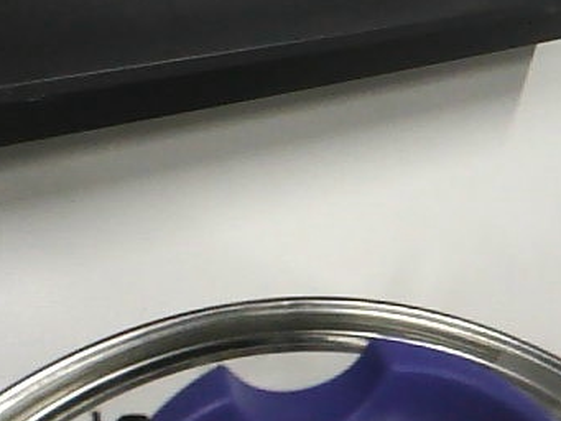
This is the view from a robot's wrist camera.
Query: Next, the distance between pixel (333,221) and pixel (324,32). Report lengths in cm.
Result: Looks like 13.4 centimetres.
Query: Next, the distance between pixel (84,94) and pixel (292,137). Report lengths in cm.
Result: Looks like 14.9 centimetres.
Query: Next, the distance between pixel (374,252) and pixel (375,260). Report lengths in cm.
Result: Looks like 0.6 centimetres.
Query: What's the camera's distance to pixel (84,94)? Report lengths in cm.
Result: Estimated at 31.0 centimetres.
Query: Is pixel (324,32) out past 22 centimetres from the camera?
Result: yes
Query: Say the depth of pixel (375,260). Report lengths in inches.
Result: It's roughly 19.2 inches from the lens.
